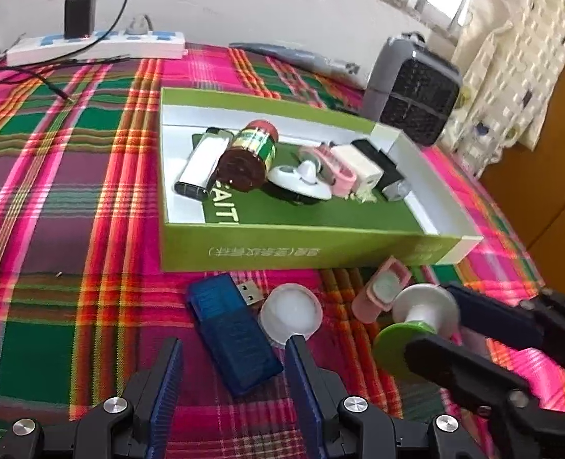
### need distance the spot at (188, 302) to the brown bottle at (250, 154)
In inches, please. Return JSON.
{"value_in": 3.9}

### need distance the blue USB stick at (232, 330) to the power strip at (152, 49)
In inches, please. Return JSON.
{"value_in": 15.1}

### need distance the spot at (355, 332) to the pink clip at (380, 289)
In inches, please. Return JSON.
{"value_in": 1.1}

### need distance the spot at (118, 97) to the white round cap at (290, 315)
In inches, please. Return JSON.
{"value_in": 10.0}

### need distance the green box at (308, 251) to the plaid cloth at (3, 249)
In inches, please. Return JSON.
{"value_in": 6.6}

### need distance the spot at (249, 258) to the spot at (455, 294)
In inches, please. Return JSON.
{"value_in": 4.0}

